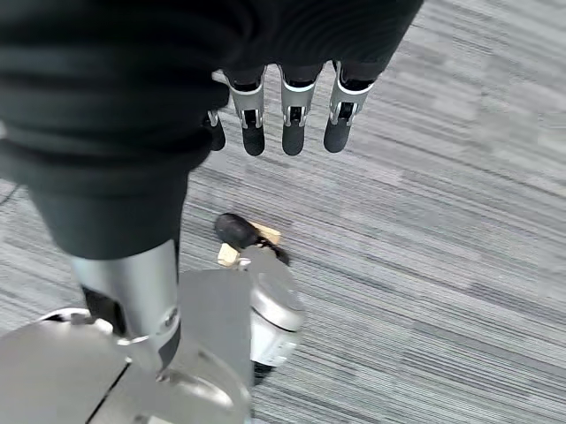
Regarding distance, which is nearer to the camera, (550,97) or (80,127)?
(80,127)

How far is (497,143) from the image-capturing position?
62.3cm

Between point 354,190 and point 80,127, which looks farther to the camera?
point 354,190

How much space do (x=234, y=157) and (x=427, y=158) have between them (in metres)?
0.429

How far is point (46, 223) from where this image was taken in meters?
0.065

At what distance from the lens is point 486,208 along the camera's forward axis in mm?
618

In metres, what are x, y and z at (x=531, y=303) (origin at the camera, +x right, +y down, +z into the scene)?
(0.580, 0.174, 0.612)

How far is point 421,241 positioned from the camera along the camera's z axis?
0.615 m

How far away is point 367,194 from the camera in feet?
2.030

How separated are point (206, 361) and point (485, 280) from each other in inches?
26.83

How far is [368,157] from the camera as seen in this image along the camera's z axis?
62.2cm

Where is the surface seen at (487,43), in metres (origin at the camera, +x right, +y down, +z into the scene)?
(0.497, -0.413, 0.630)

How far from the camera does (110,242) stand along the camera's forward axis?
0.066 m

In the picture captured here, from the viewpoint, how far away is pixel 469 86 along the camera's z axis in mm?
627

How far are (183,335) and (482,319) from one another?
69.0cm

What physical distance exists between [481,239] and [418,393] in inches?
14.30

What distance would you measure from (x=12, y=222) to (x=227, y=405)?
72.5 cm

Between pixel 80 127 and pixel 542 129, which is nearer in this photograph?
pixel 80 127

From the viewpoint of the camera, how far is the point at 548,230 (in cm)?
61.7

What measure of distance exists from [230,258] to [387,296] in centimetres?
35.4

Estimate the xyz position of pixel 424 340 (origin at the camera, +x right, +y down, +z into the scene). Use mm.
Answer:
(339, 252, 609)
